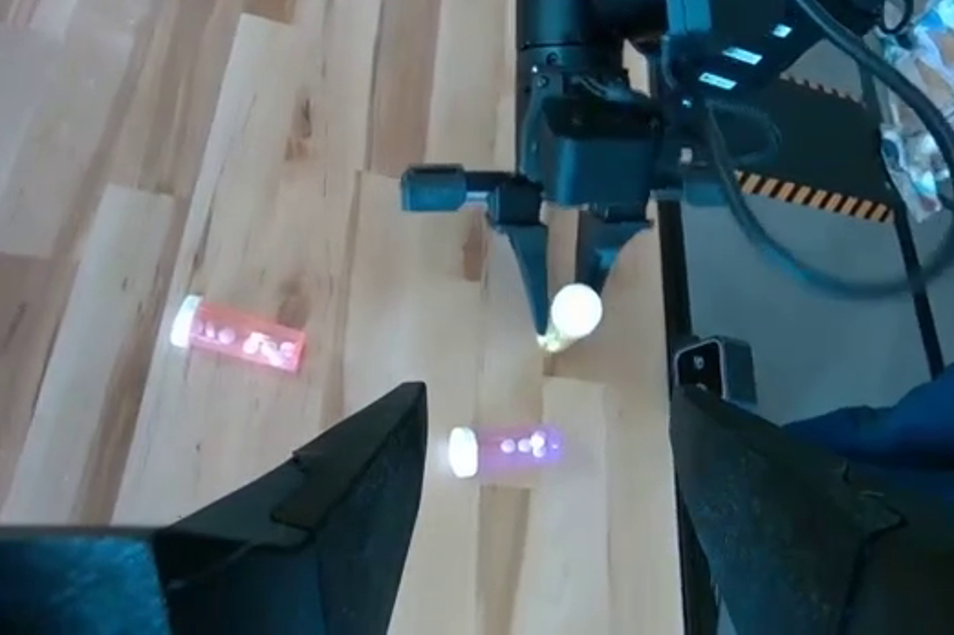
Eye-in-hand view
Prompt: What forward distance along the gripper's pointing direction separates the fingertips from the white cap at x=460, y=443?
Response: 19.8 cm

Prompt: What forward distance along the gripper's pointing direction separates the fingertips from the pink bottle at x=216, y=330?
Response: 19.6 cm

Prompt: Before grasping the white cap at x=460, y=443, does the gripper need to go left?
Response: yes

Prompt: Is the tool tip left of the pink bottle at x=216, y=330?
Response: no

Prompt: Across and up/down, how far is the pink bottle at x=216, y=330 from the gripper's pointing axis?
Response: left by 16.6 cm and down by 6.2 cm

